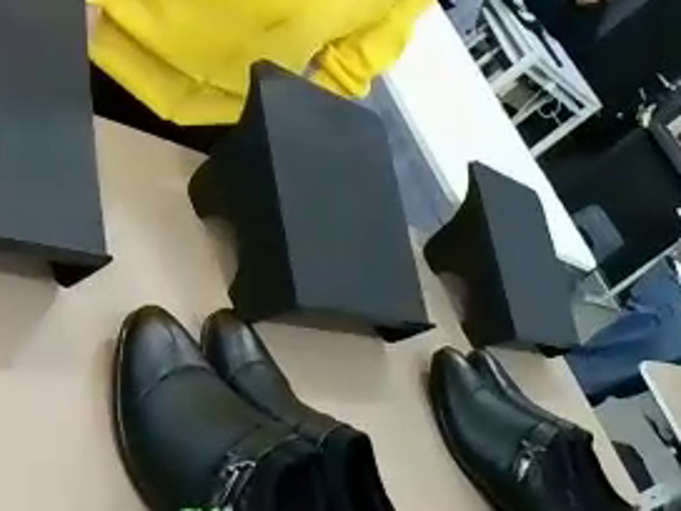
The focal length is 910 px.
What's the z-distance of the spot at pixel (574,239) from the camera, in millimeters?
approximately 1888 mm
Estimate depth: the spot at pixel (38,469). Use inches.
approximately 20.6 in
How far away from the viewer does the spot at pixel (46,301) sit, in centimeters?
approximately 61.7 cm
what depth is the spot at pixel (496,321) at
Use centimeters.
approximately 110.1 cm
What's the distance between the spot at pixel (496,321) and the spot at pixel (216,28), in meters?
approximately 0.485 m
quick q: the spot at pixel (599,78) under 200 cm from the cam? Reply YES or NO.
NO
